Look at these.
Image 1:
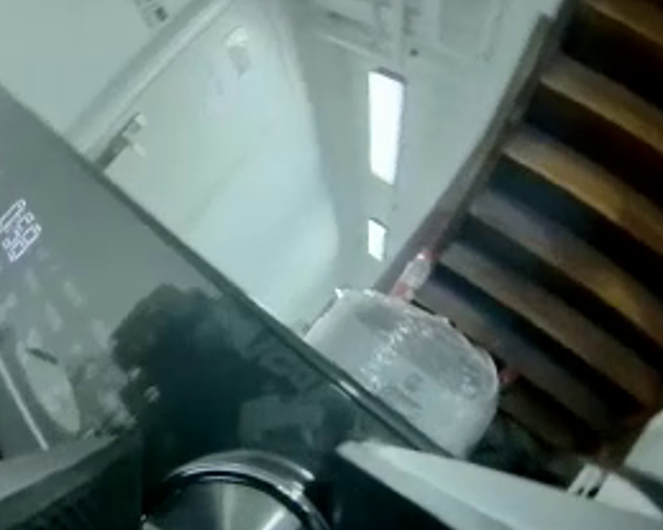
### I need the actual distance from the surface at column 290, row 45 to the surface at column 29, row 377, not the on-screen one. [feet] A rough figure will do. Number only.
8

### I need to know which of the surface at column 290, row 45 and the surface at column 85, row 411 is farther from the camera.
surface at column 290, row 45

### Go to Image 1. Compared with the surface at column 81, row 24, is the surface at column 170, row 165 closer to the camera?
no

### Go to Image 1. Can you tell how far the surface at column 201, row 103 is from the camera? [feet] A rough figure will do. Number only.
6

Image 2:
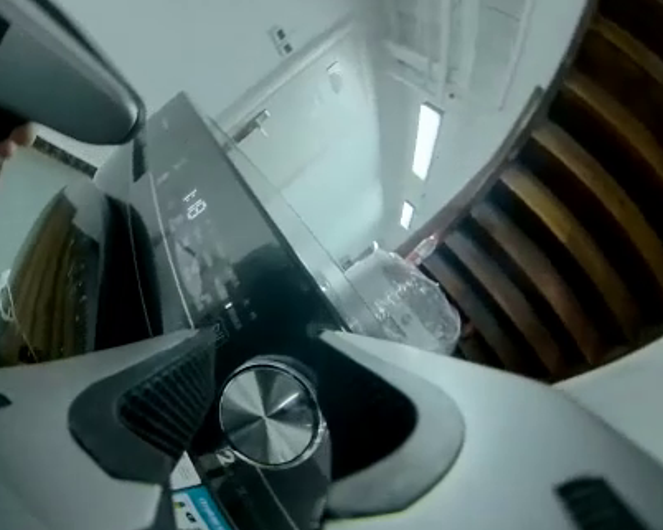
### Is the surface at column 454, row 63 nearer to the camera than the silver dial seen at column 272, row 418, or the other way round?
silver dial seen at column 272, row 418

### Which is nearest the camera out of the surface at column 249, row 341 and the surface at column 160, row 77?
surface at column 249, row 341

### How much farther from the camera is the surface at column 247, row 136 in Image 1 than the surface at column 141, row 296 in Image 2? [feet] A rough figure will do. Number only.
7

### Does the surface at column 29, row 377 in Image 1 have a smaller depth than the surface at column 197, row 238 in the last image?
yes

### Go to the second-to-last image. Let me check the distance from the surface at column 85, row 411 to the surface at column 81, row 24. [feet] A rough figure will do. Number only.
5

